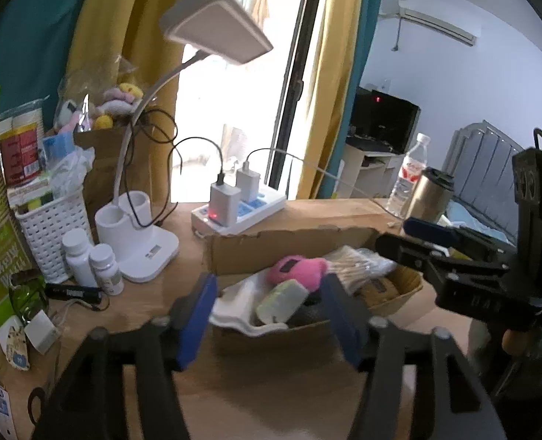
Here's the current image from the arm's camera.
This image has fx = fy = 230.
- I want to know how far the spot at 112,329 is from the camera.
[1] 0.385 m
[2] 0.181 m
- [2]
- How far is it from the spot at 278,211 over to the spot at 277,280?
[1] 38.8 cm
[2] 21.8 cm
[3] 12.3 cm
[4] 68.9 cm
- [2]
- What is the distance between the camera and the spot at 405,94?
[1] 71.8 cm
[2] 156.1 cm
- [2]
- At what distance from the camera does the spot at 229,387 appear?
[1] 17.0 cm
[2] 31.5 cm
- [1]
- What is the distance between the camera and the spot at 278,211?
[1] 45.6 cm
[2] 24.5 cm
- [1]
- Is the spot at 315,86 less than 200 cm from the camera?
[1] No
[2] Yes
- [2]
